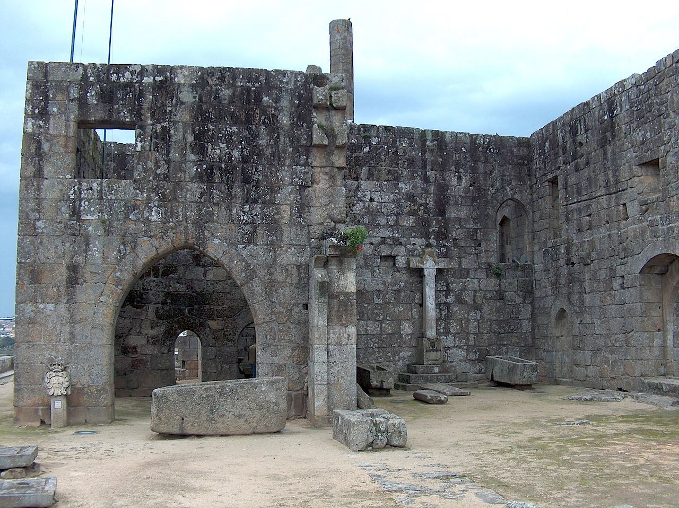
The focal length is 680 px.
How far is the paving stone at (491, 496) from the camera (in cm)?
525.8
